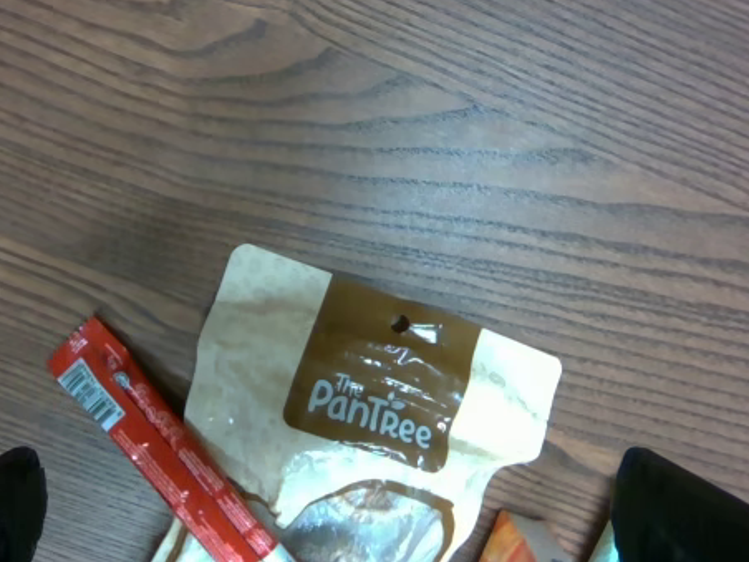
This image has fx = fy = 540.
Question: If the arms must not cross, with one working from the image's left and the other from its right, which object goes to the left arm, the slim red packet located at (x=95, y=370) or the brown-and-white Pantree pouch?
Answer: The slim red packet.

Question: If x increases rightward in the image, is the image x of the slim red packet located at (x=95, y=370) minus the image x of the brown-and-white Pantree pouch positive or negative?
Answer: Negative.

